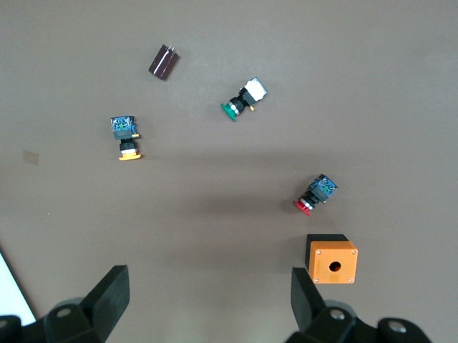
[request] From the tips of the fingers, how far forward along the approach axis is the orange box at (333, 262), in cm?
[reply] The orange box is 34.2 cm ahead.
[request] How far must I translate sideways so my jaws align with the orange box, in cm?
[reply] 20.8 cm right.
